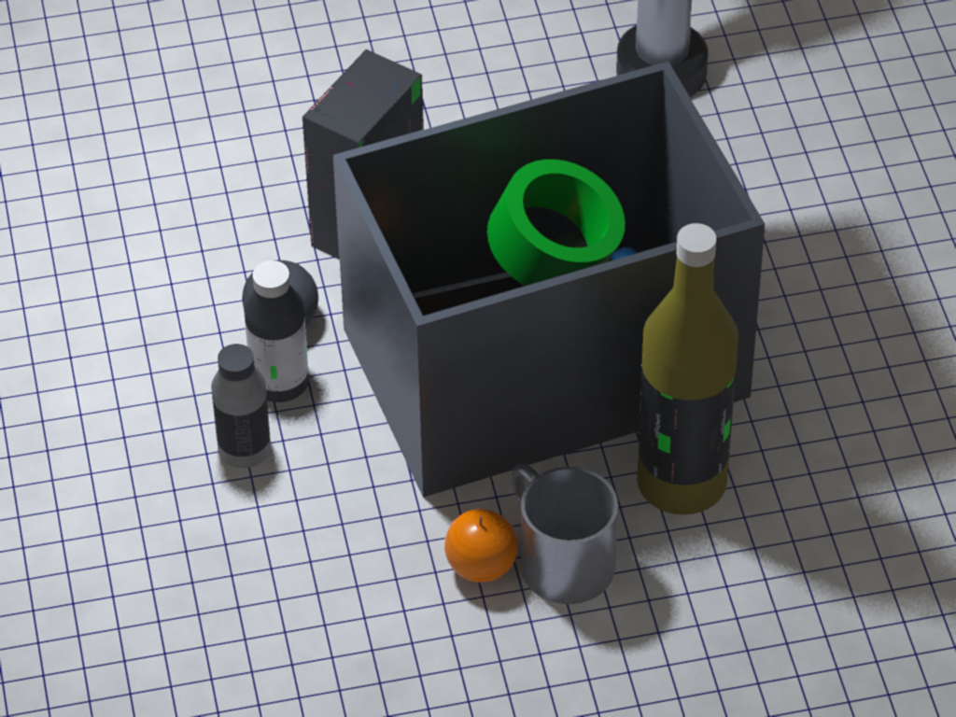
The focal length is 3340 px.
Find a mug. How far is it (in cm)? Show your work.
Pixel: (567, 532)
Edges: (564, 467), (564, 603)
Span in pixels = 603 - 467 = 136 px
True span ≈ 11.1 cm
Depth = focal length × true span / span in pixels = 3340 × 11.1 / 136 = 272.6 cm
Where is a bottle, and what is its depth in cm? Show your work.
Pixel: (240, 408)
Edges: (213, 408), (266, 403)
Span in pixels = √((266 - 213)² + (408 - 403)²) = 53 px
True span ≈ 4.4 cm
Depth = focal length × true span / span in pixels = 3340 × 4.4 / 53 = 277.3 cm
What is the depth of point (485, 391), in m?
2.723
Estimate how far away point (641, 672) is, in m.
2.680
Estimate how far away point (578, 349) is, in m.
2.727
